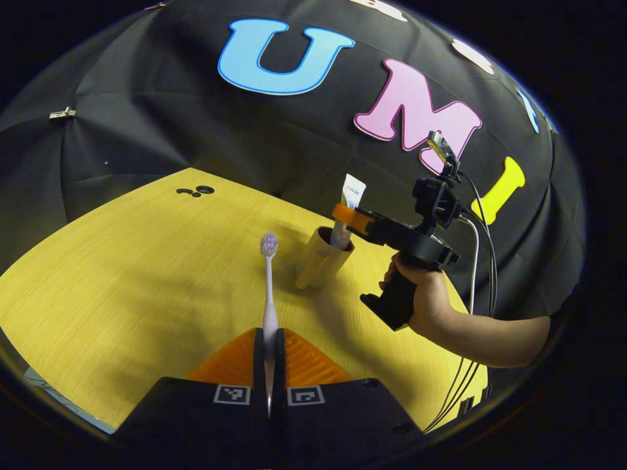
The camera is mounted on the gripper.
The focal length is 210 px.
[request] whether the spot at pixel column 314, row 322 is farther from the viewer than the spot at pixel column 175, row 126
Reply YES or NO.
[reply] NO.
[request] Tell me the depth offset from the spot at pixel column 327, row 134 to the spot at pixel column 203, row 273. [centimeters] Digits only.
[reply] -21.6
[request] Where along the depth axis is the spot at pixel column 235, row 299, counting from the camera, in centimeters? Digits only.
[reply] 27.2
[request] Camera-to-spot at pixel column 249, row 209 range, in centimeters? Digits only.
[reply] 52.4
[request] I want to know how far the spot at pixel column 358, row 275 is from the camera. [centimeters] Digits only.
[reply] 48.0
